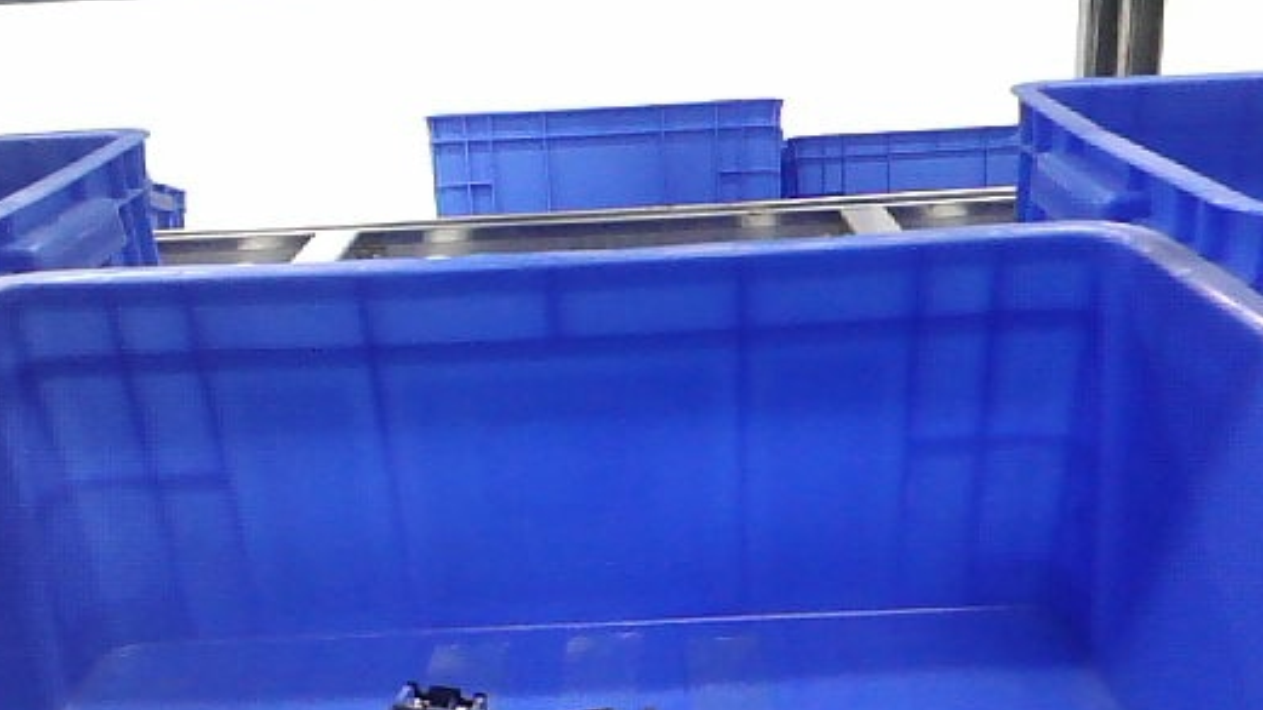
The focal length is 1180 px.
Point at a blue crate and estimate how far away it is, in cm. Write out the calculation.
Pixel: (660, 153)
Edges: (434, 167), (778, 148)
Size in the image = √((778 - 434)² + (167 - 148)²) = 345 px
Real size ≈ 40.0 cm
Depth = focal length · real size / size in the image = 1180 · 40.0 / 345 = 136.8 cm
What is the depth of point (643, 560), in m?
0.481
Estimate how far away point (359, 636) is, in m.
0.495
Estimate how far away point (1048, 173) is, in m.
0.629
